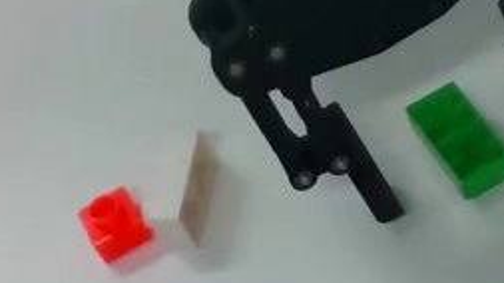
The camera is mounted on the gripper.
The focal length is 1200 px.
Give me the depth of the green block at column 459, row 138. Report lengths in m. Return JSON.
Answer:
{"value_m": 0.320}
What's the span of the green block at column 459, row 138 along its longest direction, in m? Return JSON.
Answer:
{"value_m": 0.032}
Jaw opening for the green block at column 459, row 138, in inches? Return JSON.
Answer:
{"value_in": 0.6}
